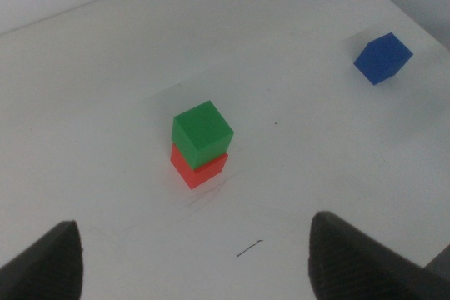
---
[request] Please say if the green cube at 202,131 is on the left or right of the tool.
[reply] right
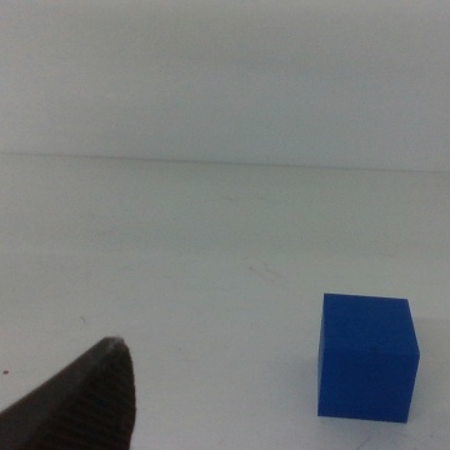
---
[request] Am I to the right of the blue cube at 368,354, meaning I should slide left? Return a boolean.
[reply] False
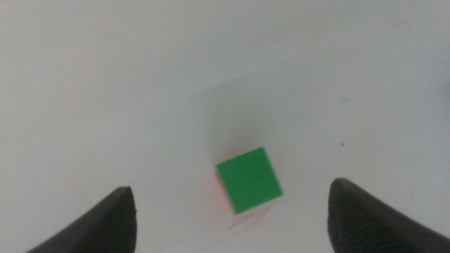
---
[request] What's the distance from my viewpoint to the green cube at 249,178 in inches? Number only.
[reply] 11.2
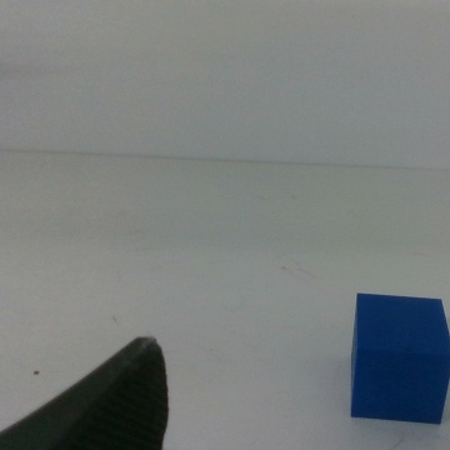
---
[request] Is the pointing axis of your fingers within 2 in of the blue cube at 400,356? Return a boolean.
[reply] False
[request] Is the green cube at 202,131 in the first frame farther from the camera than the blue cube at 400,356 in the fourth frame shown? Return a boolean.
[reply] True
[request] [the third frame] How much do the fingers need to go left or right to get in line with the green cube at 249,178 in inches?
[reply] right 0.7
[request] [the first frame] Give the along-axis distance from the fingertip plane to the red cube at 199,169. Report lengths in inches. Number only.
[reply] 12.2
